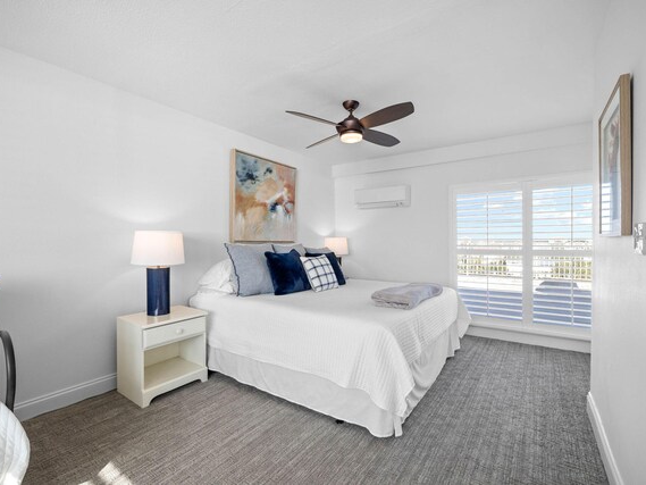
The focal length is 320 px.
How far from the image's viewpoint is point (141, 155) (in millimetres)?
2823

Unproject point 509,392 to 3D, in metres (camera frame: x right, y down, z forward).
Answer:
(1.47, 1.18, 2.52)

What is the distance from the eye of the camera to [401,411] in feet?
6.18

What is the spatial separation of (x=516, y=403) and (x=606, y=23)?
246 centimetres

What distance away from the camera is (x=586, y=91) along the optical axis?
2672mm

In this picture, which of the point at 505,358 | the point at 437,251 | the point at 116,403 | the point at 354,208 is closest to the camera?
the point at 116,403

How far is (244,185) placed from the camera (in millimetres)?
3718

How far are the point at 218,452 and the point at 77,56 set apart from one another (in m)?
2.70

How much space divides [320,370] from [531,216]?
311cm

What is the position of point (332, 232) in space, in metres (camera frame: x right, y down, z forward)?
(0.15, -0.17, 5.22)

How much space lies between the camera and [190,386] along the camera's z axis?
2.69 meters

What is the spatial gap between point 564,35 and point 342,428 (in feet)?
9.20

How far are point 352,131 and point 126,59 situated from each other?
5.49 ft

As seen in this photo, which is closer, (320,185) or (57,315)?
(57,315)

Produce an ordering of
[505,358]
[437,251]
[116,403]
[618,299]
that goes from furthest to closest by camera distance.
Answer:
1. [437,251]
2. [505,358]
3. [116,403]
4. [618,299]

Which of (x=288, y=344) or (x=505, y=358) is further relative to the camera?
(x=505, y=358)

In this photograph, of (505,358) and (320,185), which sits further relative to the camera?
(320,185)

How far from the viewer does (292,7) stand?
5.70 feet

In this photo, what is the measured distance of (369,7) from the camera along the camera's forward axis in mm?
1730

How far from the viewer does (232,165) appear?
3.57 m

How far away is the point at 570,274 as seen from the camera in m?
3.47

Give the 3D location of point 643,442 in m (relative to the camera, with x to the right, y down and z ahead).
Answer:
(1.14, 0.71, 1.13)

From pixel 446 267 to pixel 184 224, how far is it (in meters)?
3.18
